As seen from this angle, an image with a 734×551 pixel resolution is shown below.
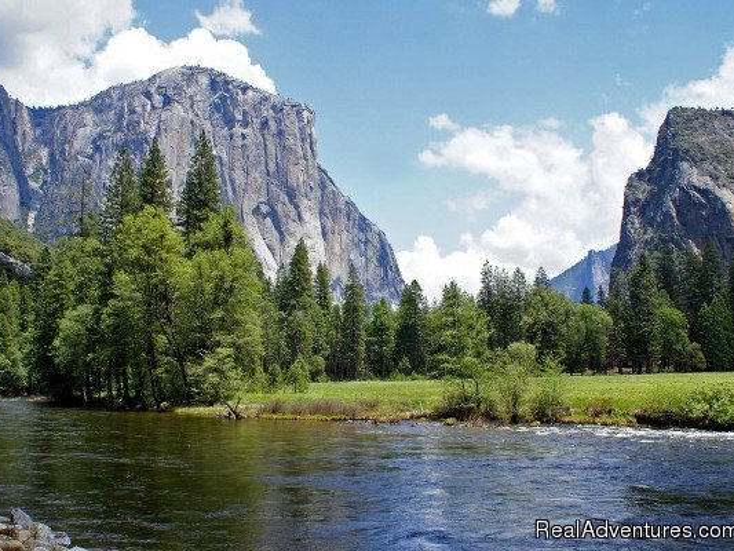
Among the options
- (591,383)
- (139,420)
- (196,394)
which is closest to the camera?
(139,420)

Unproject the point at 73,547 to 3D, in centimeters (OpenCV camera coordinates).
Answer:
(-508, 472, 1123)

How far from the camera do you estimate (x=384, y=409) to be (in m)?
44.2

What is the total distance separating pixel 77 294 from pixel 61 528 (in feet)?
185

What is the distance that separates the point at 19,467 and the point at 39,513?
25.9ft

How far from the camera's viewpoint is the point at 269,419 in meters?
43.5

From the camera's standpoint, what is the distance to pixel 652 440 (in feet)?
95.7

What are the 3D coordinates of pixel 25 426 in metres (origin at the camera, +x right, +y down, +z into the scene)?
(-19.83, 8.77, 37.70)

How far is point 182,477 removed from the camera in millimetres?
20303

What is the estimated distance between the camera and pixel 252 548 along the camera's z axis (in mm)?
12286

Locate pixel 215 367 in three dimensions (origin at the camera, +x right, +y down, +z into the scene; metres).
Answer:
(-11.35, 6.88, 48.42)

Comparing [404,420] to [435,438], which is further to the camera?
[404,420]

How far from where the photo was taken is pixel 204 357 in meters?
49.0

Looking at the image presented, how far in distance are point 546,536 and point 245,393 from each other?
42.1 m

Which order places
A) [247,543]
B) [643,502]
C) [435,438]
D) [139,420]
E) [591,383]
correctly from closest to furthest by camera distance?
[247,543]
[643,502]
[435,438]
[139,420]
[591,383]

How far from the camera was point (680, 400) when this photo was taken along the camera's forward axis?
35230 mm

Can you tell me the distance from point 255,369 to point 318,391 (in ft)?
31.2

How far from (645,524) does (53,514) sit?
528 inches

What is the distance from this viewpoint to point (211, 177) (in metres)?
67.6

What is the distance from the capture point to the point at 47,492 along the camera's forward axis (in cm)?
1751

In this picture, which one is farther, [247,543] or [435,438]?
[435,438]

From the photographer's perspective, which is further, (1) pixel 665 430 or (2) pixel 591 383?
(2) pixel 591 383

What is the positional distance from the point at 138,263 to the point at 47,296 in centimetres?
2151
